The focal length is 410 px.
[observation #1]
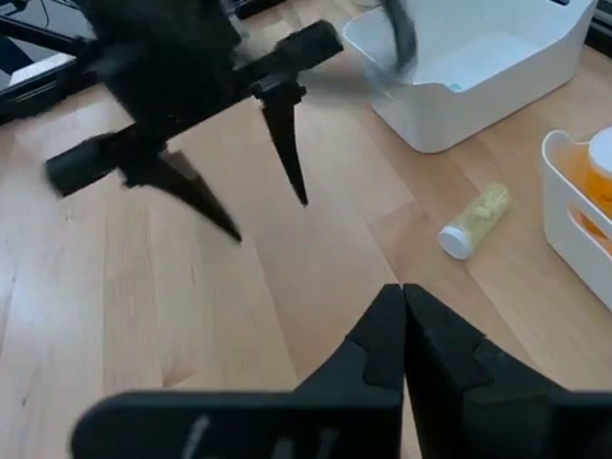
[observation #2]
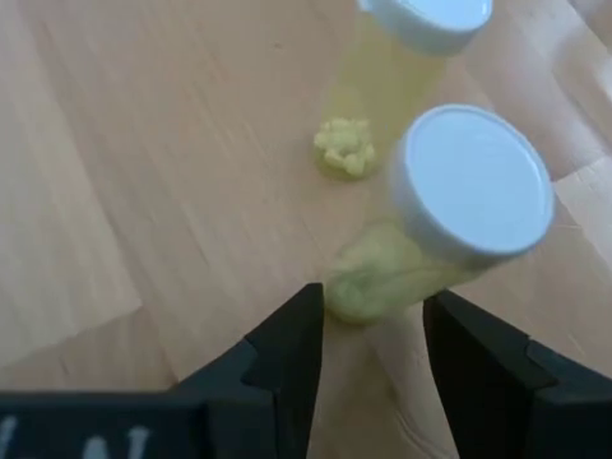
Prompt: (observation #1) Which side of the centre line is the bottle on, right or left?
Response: right

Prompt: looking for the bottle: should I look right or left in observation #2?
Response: right

